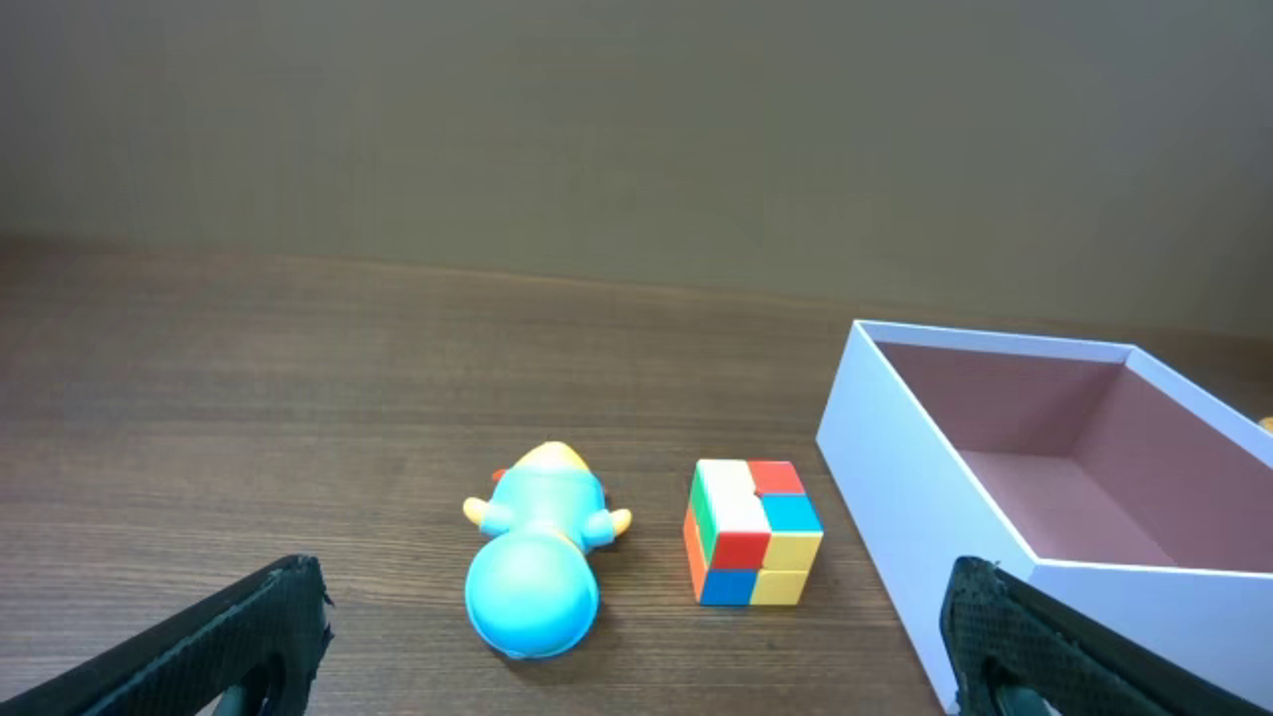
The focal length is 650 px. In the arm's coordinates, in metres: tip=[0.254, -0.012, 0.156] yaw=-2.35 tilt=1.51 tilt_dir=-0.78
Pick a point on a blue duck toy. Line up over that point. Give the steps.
Blue duck toy: at (532, 577)
Spot straight below the gripper: below the image
Gap right in the image ≈ -0.025 m
Gap up in the image ≈ 0.108 m
Image right, in the arm's axes = (cos(yaw), sin(yaw)) = (cos(-2.35), sin(-2.35)) = (-0.703, -0.711)
Image up, in the arm's axes = (-sin(yaw), cos(yaw)) = (0.711, -0.703)
Move = gap right · image right + gap up · image up = -0.025 · (-0.703, -0.711) + 0.108 · (0.711, -0.703) = (0.094, -0.058) m
Target = tip + move = (0.254, -0.012) + (0.094, -0.058) = (0.348, -0.070) m
Length of the move = √(0.094² + (-0.058)²) = 0.110 m
Lined up to begin with (within 0.02 m)? 0.110 ≥ 0.02, so no
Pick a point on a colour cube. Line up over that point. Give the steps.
Colour cube: at (756, 528)
Spot straight below the gripper: below the image
Gap right in the image ≈ 0.067 m
Gap up in the image ≈ 0.143 m
Image right, in the arm's axes = (cos(yaw), sin(yaw)) = (cos(-2.35), sin(-2.35)) = (-0.703, -0.711)
Image up, in the arm's axes = (-sin(yaw), cos(yaw)) = (0.711, -0.703)
Move = gap right · image right + gap up · image up = 0.067 · (-0.703, -0.711) + 0.143 · (0.711, -0.703) = (0.055, -0.148) m
Target = tip + move = (0.254, -0.012) + (0.055, -0.148) = (0.309, -0.160) m
Length of the move = √(0.055² + (-0.148)²) = 0.158 m
Lined up to begin with (within 0.02 m)? 0.158 ≥ 0.02, so no
